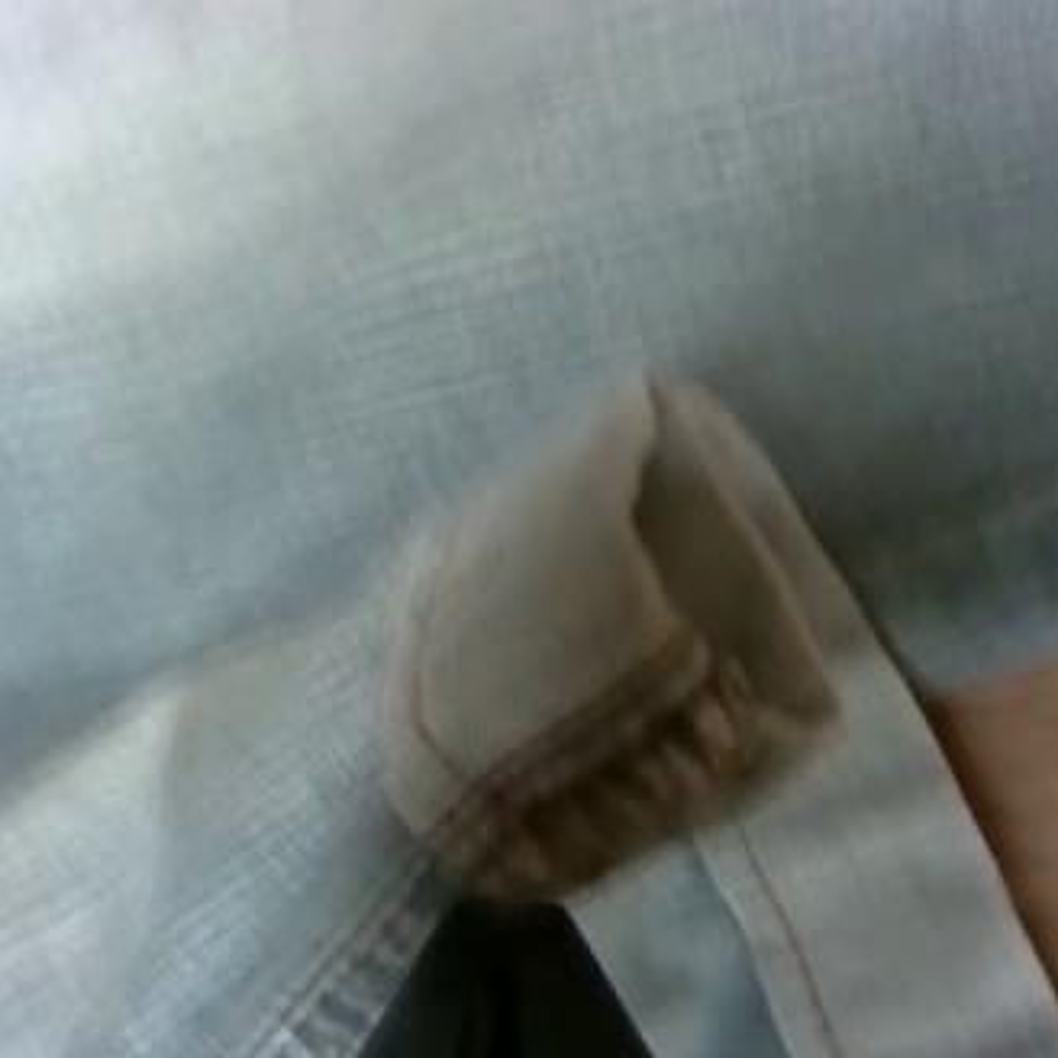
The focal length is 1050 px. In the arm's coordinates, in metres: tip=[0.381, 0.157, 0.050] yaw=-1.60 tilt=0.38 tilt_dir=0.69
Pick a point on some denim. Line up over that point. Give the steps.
Denim: at (37, 311)
Going straight down, the gripper lands at: (607, 761)
Offset right in the picture ≈ -0.093 m
Offset up in the picture ≈ 0.065 m
Picture right, in the arm's axes = (cos(yaw), sin(yaw)) = (cos(-1.60), sin(-1.60)) = (-0.029, -1.000)
Picture up, in the arm's axes = (-sin(yaw), cos(yaw)) = (1.000, -0.029)
Move = offset right · picture right + offset up · picture up = -0.093 · (-0.029, -1.000) + 0.065 · (1.000, -0.029) = (0.068, 0.091) m
New position = tip + move = (0.381, 0.157) + (0.068, 0.091) = (0.449, 0.248) m
Distance to move = √(0.068² + 0.091²) = 0.114 m
Already lined up (within 0.02 m)? 0.114 ≥ 0.02, so no
